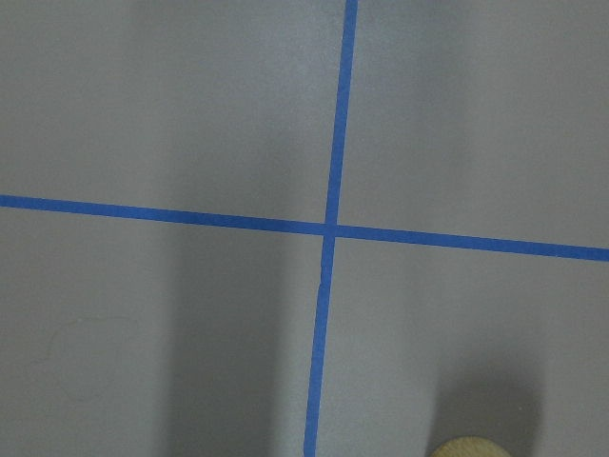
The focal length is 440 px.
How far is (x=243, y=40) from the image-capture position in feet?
1.211

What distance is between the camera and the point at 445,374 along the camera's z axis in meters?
0.351

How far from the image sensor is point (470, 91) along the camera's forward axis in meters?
0.356

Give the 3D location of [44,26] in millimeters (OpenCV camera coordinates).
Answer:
(-227, -175, 381)

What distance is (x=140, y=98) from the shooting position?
374mm

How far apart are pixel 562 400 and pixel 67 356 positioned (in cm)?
40.6

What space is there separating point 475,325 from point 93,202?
331 millimetres

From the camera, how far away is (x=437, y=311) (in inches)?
13.89

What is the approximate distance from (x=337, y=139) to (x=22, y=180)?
0.895 ft

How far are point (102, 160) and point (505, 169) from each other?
1.096ft

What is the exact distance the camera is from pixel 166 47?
1.224 ft

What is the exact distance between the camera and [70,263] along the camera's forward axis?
1.227ft

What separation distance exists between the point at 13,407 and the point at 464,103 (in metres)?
0.456

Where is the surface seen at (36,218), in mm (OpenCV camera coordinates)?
(-231, -7, 377)

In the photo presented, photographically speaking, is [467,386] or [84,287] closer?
[467,386]

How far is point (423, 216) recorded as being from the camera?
13.99 inches

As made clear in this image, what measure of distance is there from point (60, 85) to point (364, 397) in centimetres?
36.7

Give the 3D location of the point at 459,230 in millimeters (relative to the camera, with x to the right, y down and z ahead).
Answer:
(123, 3, 353)

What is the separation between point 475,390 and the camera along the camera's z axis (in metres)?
0.349
